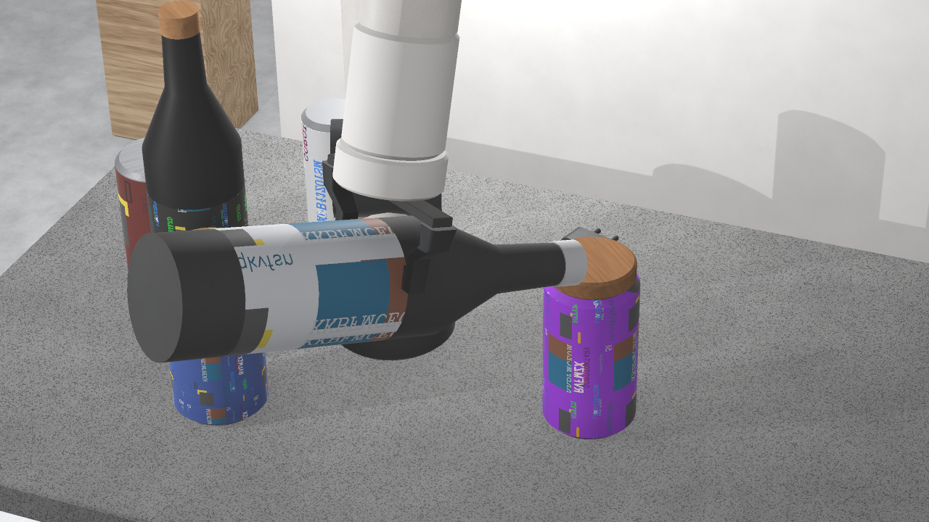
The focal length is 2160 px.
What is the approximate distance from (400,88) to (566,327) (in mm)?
370

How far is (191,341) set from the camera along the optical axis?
123.7cm

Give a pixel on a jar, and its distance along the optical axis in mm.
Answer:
(593, 344), 1585 mm

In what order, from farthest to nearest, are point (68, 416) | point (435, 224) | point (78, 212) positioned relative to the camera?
point (78, 212), point (68, 416), point (435, 224)

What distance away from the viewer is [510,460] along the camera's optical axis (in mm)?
1622

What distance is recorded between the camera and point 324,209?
5.983 feet

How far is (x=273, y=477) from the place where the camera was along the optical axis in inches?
63.34

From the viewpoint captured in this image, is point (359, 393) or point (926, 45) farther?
point (926, 45)

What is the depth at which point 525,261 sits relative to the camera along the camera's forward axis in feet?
4.52

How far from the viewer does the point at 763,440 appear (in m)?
1.64

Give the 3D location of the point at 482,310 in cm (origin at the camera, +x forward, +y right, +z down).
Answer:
(178.7, 1.5, 4.1)

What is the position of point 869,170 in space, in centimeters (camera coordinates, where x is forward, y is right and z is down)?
(209.9, 39.4, -8.9)

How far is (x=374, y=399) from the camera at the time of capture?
5.535ft

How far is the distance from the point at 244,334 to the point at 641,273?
25.21 inches

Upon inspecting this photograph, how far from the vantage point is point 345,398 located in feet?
5.54

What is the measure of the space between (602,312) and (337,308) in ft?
1.11

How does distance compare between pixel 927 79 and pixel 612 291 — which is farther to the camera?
pixel 927 79

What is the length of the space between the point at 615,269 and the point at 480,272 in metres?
0.25
